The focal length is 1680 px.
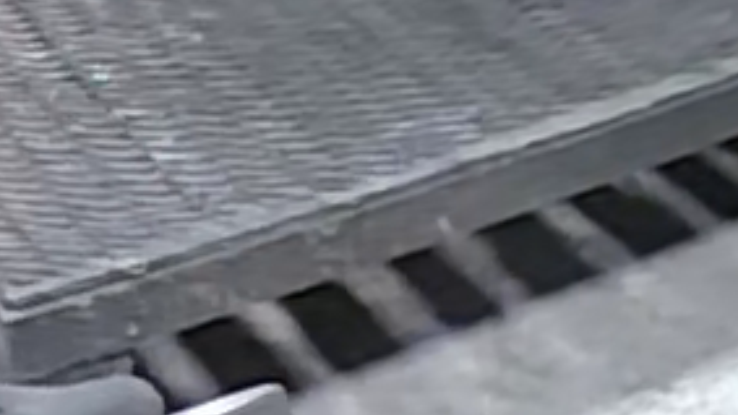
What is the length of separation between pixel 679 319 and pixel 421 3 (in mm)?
271

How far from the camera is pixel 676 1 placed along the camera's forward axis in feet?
3.455

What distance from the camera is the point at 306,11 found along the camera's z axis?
102.2cm

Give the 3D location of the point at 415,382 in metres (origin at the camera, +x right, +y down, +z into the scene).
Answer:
(0.029, 0.109, 1.042)

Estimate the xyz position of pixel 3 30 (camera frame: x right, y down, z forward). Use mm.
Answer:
(-214, -104, 995)

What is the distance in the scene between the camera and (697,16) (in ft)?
3.421

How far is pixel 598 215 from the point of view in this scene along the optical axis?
1217 millimetres

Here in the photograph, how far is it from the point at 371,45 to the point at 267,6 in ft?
0.248

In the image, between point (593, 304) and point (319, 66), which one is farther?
point (593, 304)

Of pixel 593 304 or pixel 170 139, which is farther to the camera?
pixel 593 304

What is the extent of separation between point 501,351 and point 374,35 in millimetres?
220

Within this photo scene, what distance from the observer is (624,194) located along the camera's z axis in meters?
1.201

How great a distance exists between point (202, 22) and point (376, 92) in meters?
0.127

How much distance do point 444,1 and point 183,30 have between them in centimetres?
16.2

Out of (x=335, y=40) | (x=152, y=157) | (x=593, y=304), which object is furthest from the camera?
(x=593, y=304)

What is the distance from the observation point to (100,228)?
844 mm

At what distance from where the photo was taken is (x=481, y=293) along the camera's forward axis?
1.123 metres

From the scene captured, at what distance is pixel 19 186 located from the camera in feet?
2.901

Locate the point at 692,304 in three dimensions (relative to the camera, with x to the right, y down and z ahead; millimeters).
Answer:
(215, 64, 1105)

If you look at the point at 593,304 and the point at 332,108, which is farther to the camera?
the point at 593,304

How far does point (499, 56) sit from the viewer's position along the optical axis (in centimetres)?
98.3

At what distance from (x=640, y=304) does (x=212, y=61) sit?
1.091 feet

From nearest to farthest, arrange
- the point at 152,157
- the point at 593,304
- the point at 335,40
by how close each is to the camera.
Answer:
the point at 152,157 → the point at 335,40 → the point at 593,304
